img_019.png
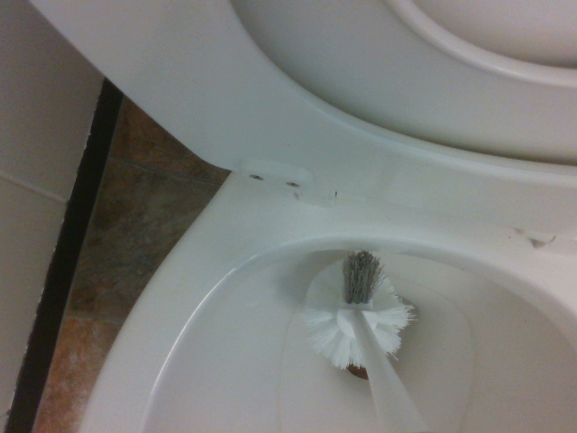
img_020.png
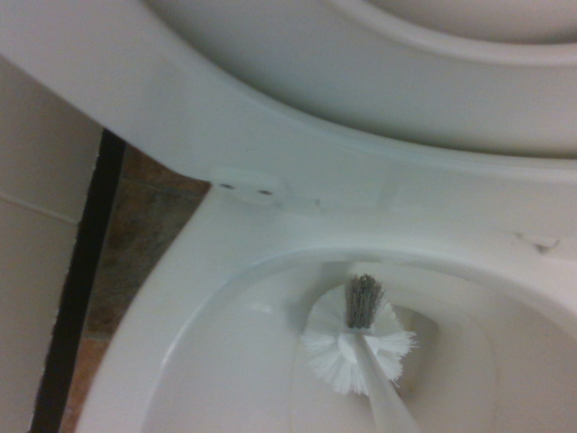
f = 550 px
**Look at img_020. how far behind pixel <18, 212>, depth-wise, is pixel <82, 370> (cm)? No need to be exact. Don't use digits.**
Eleven centimetres

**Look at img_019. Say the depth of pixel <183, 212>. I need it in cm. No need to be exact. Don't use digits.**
Seventy centimetres

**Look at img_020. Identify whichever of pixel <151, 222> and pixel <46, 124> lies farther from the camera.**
Pixel <151, 222>

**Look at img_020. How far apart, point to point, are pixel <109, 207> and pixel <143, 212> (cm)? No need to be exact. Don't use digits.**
Four centimetres

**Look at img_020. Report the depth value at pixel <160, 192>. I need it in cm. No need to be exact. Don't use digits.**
Seventy centimetres

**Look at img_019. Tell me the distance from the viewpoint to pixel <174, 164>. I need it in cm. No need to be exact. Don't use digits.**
Seventy centimetres

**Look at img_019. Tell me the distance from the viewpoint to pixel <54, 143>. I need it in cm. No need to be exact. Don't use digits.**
Sixty-three centimetres

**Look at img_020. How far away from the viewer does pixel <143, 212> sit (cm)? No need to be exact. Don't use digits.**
Seventy centimetres

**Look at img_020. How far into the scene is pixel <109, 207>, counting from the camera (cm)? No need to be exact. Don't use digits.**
Seventy centimetres

